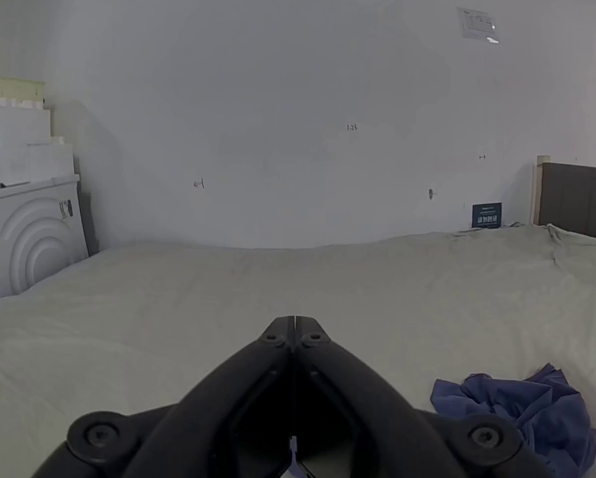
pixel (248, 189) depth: 112.5 cm
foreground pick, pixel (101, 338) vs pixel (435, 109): pixel (101, 338)
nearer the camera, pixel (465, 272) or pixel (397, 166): pixel (465, 272)
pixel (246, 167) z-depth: 109.8 cm
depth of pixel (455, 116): 100.8 cm
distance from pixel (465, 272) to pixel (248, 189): 85.4 cm
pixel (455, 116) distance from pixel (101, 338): 142.1 cm
